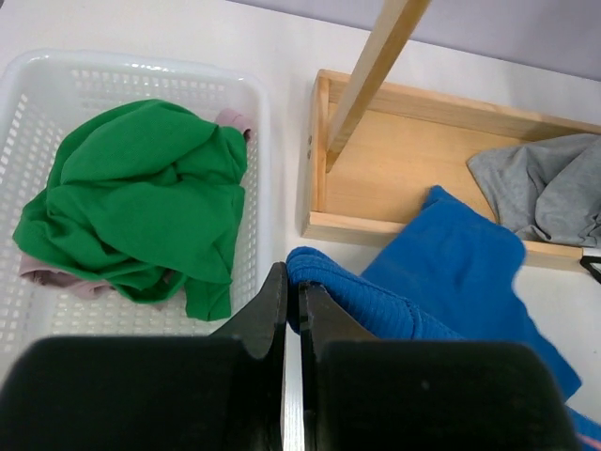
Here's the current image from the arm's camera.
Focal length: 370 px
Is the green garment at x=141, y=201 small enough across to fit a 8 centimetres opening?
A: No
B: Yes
A: No
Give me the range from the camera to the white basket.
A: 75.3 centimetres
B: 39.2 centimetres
B: 39.2 centimetres
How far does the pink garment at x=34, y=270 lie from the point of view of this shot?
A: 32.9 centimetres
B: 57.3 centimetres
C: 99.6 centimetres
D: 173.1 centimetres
A: 32.9 centimetres
